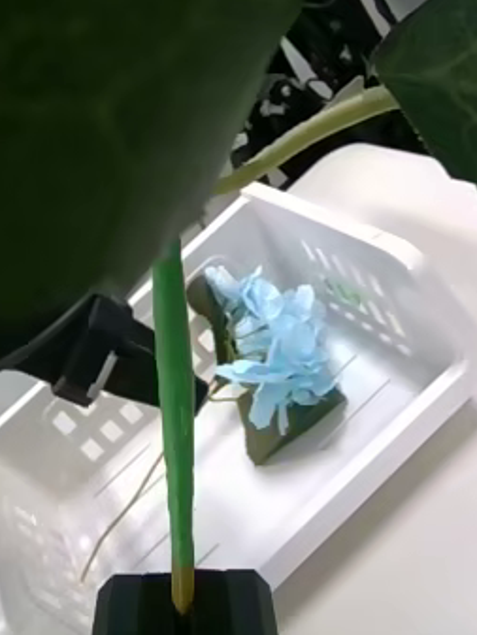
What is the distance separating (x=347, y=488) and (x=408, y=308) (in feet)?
0.44

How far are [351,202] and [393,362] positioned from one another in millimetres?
262

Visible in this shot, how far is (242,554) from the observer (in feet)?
1.81

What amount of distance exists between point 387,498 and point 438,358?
4.07 inches

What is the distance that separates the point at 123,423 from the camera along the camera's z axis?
2.344ft

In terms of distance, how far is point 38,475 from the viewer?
68.7 centimetres

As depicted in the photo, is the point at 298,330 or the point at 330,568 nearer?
the point at 330,568

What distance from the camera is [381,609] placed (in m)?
0.48

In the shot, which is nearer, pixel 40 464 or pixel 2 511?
pixel 2 511

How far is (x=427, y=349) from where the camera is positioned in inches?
21.97

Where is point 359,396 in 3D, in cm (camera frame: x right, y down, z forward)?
(9.2, 6.0, 59.9)

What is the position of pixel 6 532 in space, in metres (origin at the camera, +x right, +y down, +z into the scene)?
(-0.179, 0.164, 0.577)

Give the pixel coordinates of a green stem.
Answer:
(174, 413)

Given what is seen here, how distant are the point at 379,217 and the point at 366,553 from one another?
0.36 metres

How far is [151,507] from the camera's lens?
0.64 meters

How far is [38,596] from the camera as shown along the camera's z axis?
538 mm

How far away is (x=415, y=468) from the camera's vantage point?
53.3 centimetres

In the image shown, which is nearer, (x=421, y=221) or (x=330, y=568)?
(x=330, y=568)
